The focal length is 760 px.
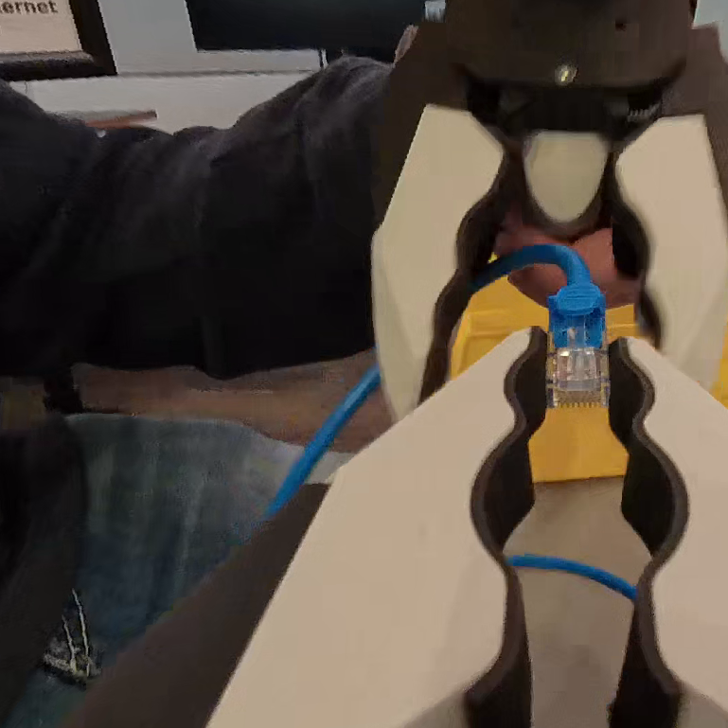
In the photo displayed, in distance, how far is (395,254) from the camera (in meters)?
0.208

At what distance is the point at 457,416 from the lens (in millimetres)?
108

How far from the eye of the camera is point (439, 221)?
0.685 ft

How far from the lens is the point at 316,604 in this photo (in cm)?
8.1

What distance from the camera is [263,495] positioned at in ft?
1.679

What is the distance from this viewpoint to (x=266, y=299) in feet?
1.299
